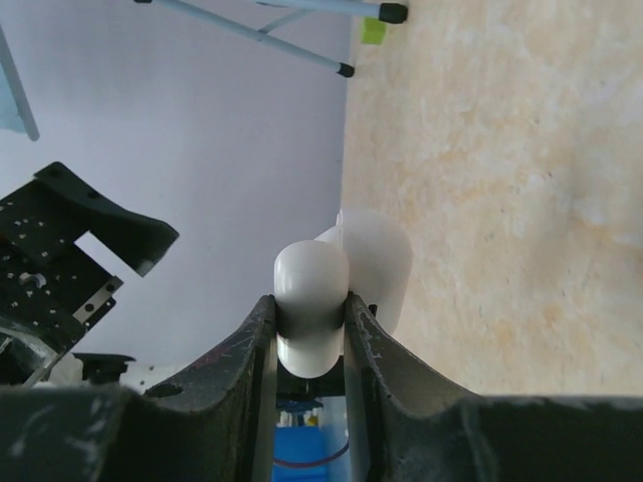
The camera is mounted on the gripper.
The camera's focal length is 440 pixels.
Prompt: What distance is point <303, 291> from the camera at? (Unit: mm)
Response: 128

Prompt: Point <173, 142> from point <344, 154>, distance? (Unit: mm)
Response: 309

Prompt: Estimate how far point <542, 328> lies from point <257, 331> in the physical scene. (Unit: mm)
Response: 181

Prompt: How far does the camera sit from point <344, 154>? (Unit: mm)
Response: 822

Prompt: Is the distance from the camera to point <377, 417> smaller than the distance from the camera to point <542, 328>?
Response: yes

